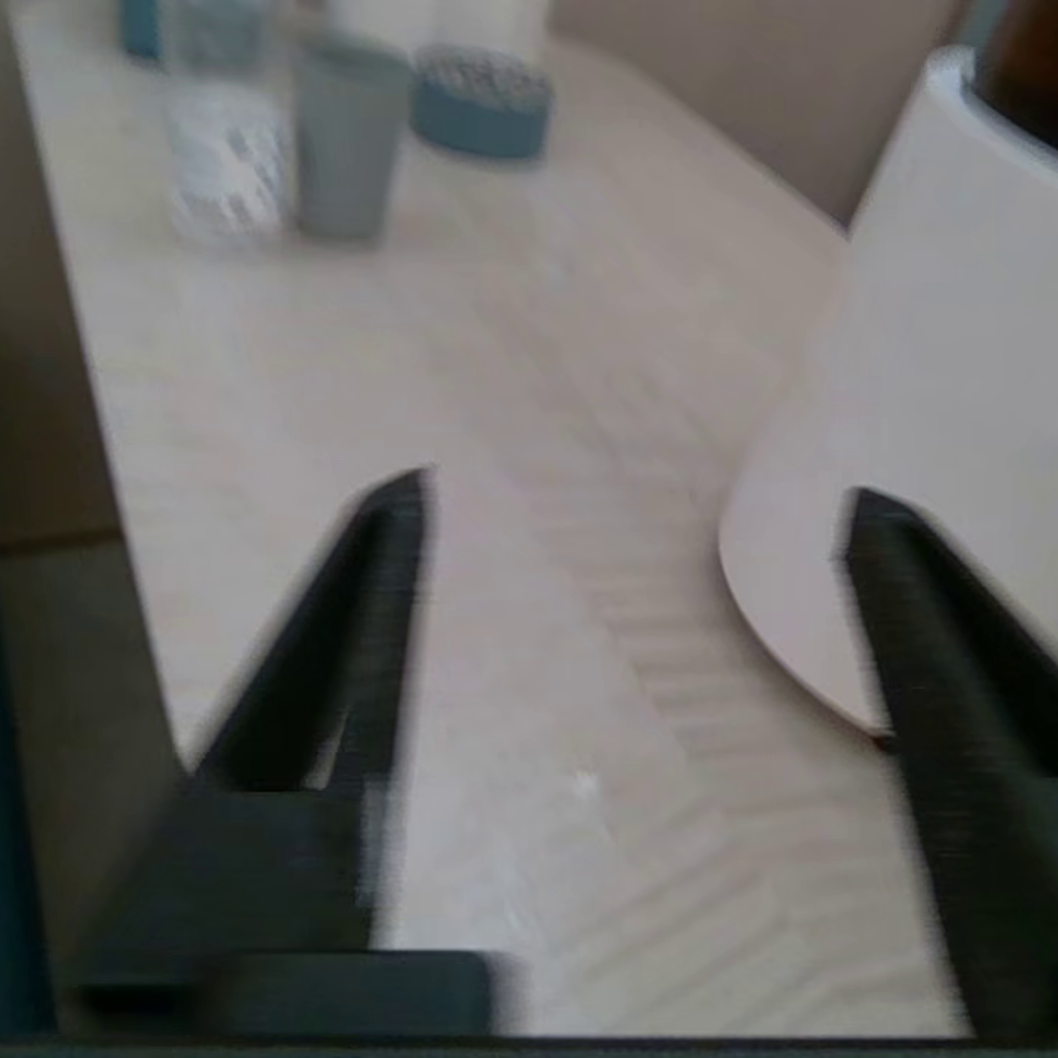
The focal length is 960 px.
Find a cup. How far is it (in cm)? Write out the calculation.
Position in the image: (348, 71)
Edges: (297, 136), (401, 136)
Size in pixels = 401 - 297 = 104 px
True size ≈ 6.9 cm
Distance from the camera = focal length · true size / size in pixels = 960 · 6.9 / 104 = 63.7 cm
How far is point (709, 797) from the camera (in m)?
0.390
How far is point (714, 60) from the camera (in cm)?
137.9
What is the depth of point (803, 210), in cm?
94.8
